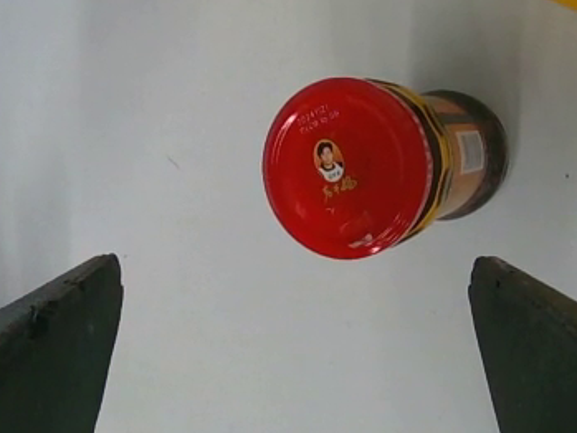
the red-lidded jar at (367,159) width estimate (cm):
5.7
